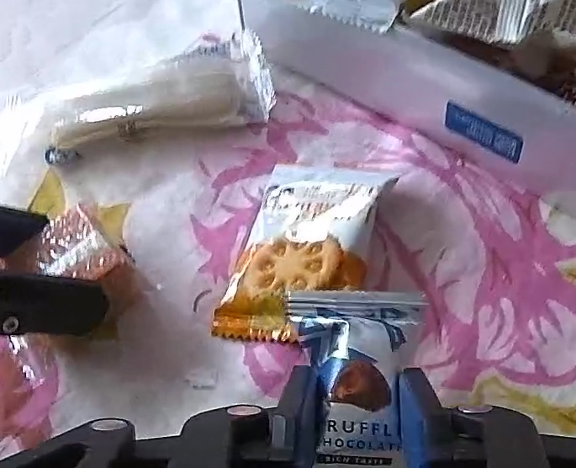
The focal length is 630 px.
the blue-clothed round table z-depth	can't see any blue-clothed round table
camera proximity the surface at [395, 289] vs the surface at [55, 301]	the surface at [55, 301]
